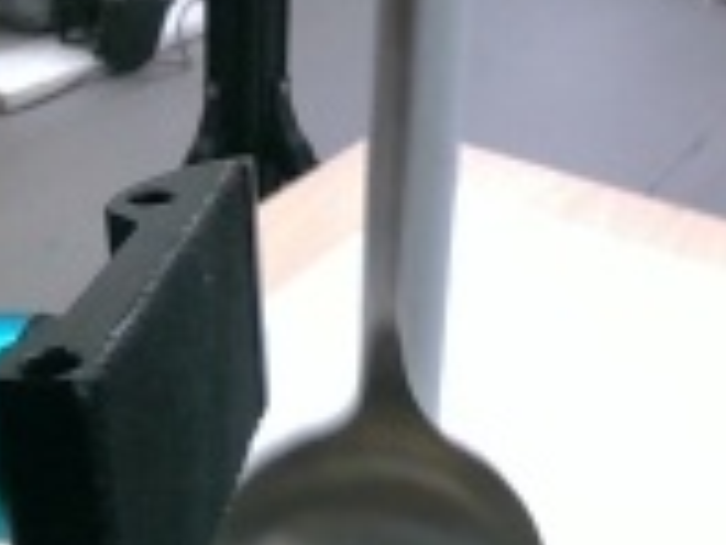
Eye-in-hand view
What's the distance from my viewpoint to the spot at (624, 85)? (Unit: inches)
105.3 in
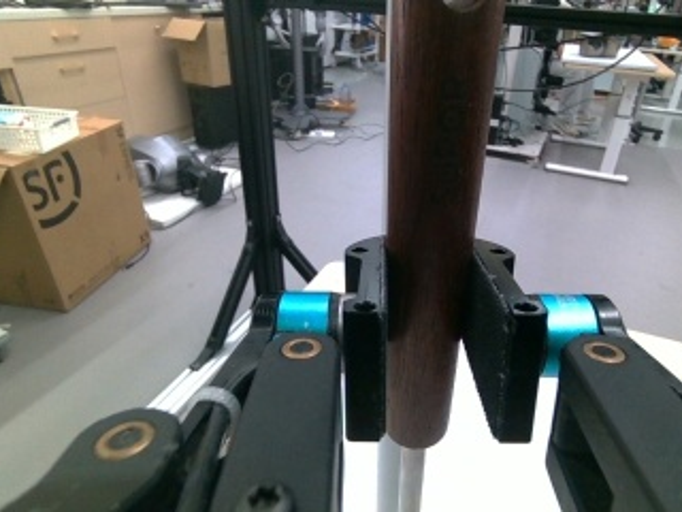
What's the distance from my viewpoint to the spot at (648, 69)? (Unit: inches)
97.6 in
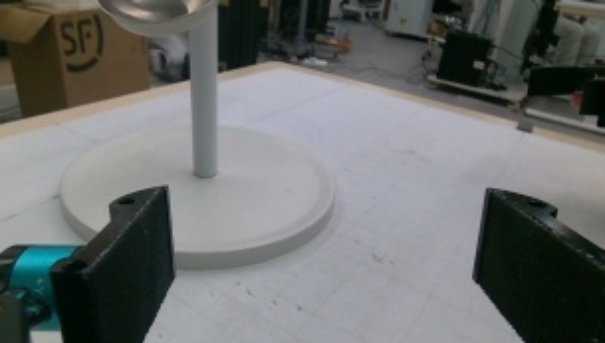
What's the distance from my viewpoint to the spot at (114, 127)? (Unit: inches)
16.9 in
